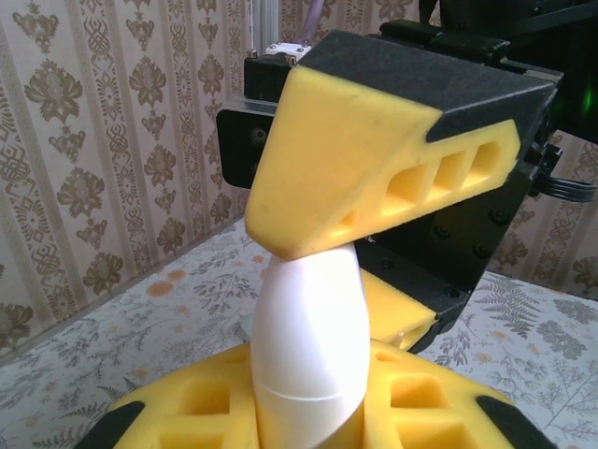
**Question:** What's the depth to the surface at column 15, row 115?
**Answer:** 42.0cm.

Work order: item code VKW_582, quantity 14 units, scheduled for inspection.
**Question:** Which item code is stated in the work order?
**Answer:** The item code stated in the work order is VKW_582.

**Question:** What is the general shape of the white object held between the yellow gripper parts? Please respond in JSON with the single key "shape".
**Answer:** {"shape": "rounded, elongated cylinder"}

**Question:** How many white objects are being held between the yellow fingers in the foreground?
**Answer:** There is one white object being held.

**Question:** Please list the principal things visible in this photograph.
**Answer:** Yellow and black gripper parts, a white object, patterned wallpaper, a floral-patterned surface, cables

